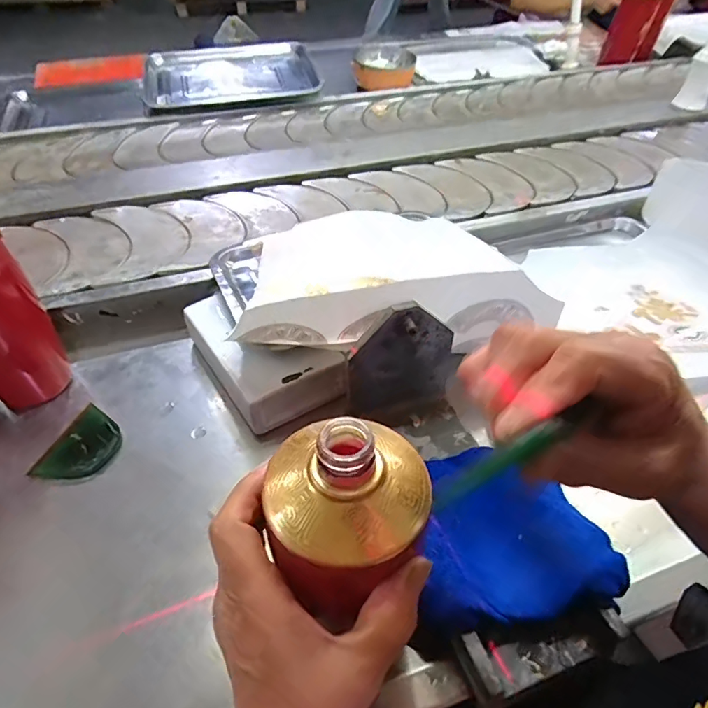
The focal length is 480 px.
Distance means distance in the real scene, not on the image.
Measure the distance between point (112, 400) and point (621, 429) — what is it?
45.3 cm

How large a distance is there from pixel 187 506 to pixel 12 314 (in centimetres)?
24.0

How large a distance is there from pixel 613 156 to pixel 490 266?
1.454ft

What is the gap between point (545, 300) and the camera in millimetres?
418

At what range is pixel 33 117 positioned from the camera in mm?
967

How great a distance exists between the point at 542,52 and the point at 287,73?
745 mm

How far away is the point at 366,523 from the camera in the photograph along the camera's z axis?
0.687 ft

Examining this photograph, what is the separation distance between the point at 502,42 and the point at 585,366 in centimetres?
157.5

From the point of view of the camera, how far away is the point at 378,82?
1102mm

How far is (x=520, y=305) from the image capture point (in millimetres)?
419

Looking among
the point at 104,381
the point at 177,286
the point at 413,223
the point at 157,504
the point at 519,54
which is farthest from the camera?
the point at 519,54

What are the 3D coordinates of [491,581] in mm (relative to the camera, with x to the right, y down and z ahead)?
(91, 151, 317)

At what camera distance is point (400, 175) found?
774mm

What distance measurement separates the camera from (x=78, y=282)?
572mm

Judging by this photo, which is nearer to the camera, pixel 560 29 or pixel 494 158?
pixel 494 158

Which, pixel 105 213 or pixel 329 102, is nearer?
pixel 105 213

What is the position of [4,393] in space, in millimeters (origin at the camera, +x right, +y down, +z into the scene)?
(-342, 39, 471)

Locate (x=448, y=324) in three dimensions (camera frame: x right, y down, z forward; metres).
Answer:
(0.084, -0.026, 0.432)

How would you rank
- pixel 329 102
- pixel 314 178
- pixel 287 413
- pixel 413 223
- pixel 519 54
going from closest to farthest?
pixel 287 413 → pixel 413 223 → pixel 314 178 → pixel 329 102 → pixel 519 54

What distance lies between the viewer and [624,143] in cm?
90.8

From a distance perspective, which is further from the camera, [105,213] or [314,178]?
[314,178]

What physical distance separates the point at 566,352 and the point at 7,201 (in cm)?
77.5

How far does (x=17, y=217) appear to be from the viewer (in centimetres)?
65.5
